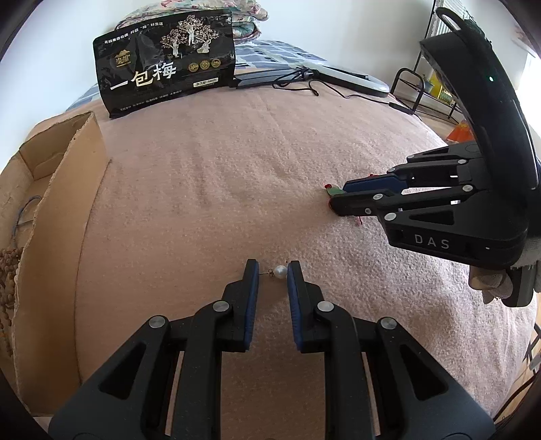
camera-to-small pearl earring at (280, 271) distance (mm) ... 124
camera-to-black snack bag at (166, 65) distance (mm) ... 238
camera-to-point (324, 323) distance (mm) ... 71
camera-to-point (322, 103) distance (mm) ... 307
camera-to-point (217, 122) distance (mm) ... 233
